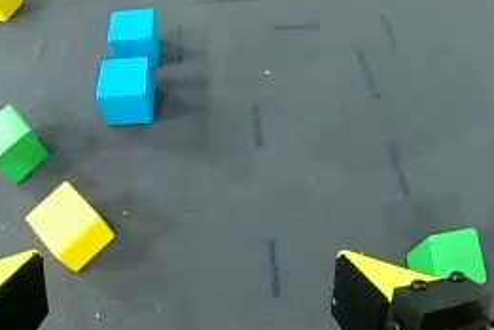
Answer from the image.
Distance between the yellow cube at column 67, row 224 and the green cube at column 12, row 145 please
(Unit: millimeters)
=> 65
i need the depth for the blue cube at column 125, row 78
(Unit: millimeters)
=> 235
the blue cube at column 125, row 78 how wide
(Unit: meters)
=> 0.034
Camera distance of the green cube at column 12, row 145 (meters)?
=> 0.213
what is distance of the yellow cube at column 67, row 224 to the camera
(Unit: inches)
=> 7.2
